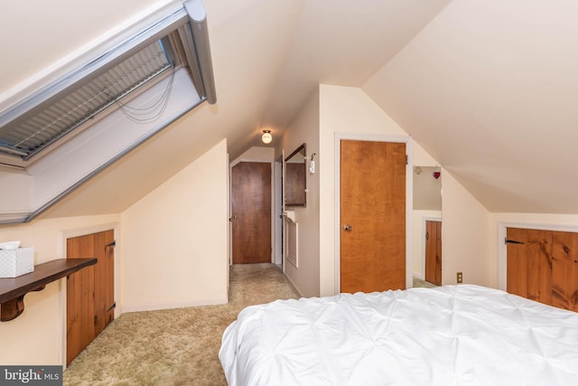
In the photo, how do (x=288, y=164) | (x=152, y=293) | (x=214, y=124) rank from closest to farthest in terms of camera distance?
(x=214, y=124), (x=152, y=293), (x=288, y=164)

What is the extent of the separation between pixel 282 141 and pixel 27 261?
3624mm

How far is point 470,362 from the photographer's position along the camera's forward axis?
926 mm

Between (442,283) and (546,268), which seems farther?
(442,283)

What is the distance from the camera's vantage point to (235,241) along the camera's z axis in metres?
5.11

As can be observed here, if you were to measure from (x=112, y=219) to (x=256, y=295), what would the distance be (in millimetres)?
1886

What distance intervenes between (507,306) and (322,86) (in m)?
2.30

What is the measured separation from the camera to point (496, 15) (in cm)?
149

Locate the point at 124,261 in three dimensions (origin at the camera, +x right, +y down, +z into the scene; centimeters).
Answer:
(-181, 76, 290)

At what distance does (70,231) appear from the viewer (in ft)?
6.35

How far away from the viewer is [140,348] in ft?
7.06

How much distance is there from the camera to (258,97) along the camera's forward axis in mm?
2695

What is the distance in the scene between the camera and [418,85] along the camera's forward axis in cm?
225

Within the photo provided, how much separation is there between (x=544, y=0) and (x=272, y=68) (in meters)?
1.71

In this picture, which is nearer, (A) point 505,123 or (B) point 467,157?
(A) point 505,123

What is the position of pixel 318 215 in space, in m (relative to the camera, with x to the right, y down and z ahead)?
(0.31, 0.23, 2.73)

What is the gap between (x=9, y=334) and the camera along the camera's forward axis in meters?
1.39

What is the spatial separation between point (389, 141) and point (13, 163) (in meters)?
2.88

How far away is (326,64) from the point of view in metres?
2.34

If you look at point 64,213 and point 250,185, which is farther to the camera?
point 250,185

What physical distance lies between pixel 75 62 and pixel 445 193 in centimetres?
331

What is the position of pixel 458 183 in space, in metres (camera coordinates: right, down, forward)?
(1.93, -0.11, 3.00)

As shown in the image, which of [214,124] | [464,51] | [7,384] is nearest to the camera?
[7,384]
